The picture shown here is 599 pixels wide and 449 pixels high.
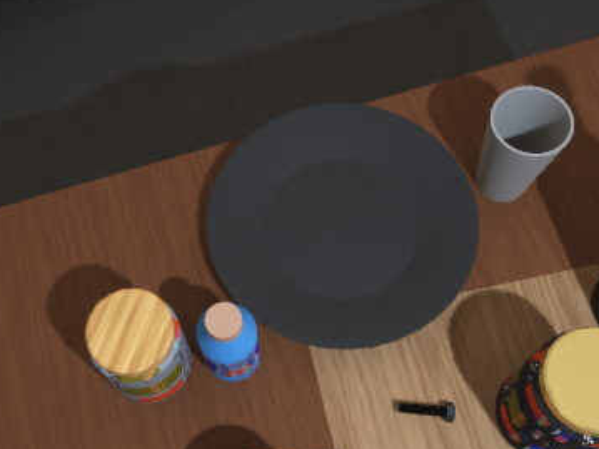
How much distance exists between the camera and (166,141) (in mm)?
1713

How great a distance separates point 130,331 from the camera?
0.606 meters

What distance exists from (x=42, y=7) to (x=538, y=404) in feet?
5.403

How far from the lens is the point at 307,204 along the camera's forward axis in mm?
767

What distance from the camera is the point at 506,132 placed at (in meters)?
0.756

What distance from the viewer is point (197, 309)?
0.725 metres

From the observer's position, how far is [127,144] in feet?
5.604

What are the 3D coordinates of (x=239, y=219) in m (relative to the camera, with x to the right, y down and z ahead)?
(-0.059, -0.005, 0.751)

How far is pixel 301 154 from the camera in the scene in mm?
786

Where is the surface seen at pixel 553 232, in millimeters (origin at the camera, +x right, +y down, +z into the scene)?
(241, 9, 763)

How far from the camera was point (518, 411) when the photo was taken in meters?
0.622
